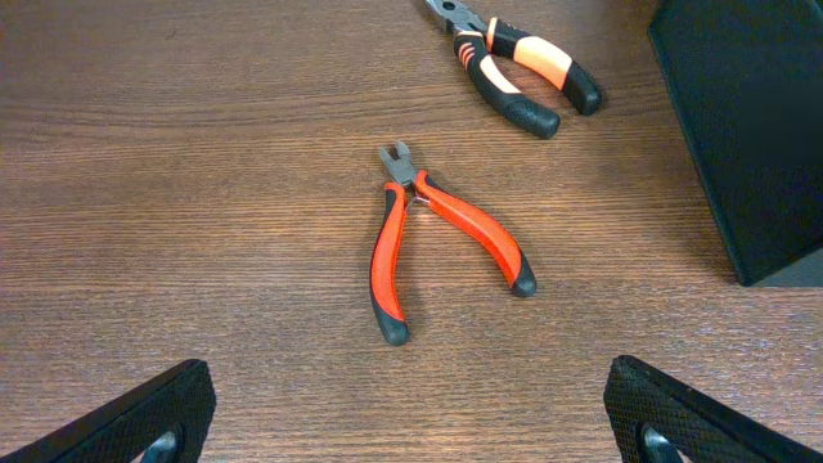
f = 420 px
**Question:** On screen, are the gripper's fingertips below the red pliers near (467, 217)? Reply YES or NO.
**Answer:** YES

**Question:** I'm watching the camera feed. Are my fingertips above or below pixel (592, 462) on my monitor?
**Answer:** above

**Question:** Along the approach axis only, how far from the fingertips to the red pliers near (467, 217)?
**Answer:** ~11.4 centimeters

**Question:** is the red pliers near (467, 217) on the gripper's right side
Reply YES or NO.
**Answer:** YES

